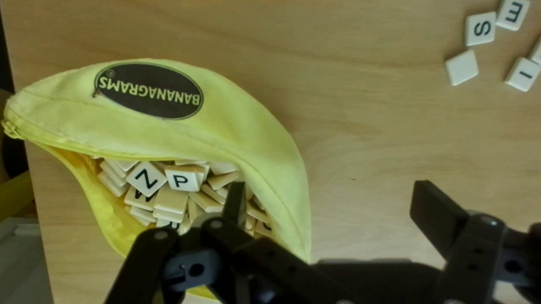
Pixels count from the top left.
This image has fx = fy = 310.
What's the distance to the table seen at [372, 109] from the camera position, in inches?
The depth is 8 in.
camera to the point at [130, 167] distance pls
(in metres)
Approximately 0.17 m.
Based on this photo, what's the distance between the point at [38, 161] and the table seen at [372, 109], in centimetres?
Roughly 22 cm in a straight line.
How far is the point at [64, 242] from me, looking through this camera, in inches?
Around 9 in.
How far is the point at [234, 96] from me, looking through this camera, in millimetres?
I'd say 165 mm.
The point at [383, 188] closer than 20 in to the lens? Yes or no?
yes
